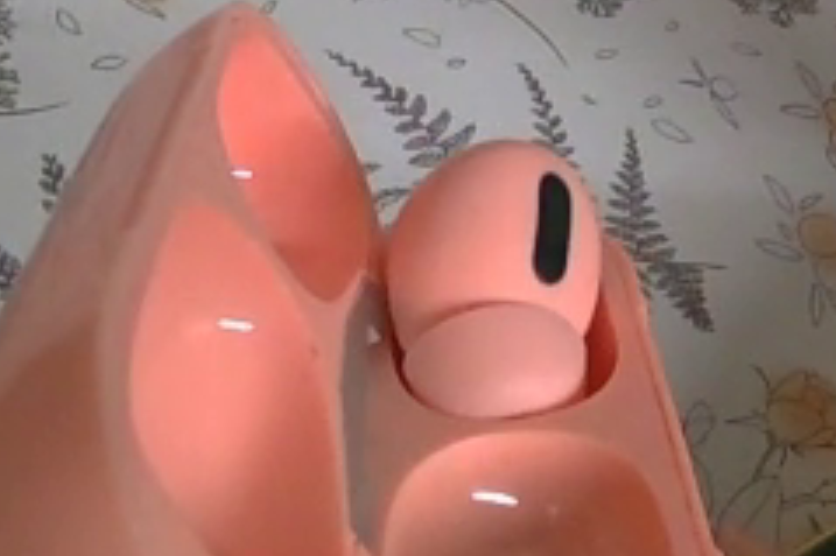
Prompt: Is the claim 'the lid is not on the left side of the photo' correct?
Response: No

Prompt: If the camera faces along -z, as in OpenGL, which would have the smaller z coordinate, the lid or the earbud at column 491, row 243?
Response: The earbud

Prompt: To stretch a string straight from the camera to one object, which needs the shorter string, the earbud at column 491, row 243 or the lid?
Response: The lid

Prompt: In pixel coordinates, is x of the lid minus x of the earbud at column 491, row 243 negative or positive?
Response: Negative

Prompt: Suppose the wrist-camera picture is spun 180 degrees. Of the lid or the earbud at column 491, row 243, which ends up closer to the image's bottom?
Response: The earbud

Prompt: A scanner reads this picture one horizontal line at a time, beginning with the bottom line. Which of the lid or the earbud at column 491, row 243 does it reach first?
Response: The lid

